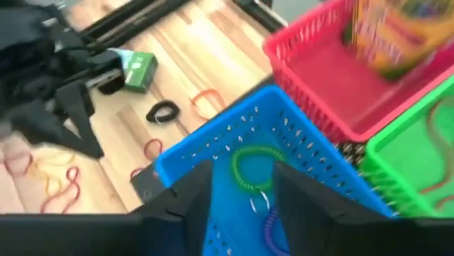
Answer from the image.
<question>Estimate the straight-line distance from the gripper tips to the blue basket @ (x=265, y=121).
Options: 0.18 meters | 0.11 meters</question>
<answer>0.11 meters</answer>
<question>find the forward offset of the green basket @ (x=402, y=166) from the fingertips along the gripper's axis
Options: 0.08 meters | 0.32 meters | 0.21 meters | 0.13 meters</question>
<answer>0.08 meters</answer>
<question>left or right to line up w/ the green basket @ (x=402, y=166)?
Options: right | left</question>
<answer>right</answer>
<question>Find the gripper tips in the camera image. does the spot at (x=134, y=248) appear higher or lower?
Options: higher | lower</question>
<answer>lower</answer>
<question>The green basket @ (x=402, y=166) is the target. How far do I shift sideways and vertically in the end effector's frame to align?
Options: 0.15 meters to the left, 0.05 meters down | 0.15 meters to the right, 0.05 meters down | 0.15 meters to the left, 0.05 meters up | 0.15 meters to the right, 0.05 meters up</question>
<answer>0.15 meters to the right, 0.05 meters down</answer>
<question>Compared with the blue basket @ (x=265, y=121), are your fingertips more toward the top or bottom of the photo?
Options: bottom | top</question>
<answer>bottom</answer>
